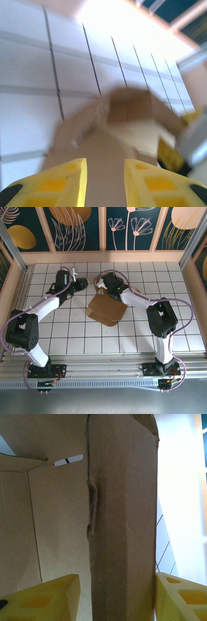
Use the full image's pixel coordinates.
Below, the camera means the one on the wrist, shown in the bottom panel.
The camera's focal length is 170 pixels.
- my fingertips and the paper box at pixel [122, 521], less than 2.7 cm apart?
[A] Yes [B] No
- B
